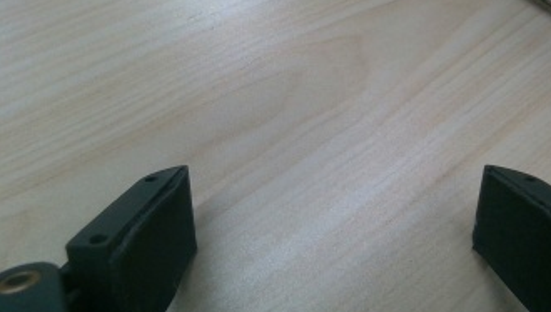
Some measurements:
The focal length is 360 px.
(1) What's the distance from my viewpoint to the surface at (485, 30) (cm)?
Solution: About 14.1 cm.
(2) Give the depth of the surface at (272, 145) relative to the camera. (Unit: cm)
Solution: 12.0 cm.
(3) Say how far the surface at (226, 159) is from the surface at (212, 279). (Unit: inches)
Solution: Estimated: 1.5 in.
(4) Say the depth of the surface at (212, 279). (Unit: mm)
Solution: Roughly 101 mm from the viewpoint.
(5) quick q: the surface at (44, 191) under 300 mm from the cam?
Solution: Yes
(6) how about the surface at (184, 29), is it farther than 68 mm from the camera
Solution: Yes
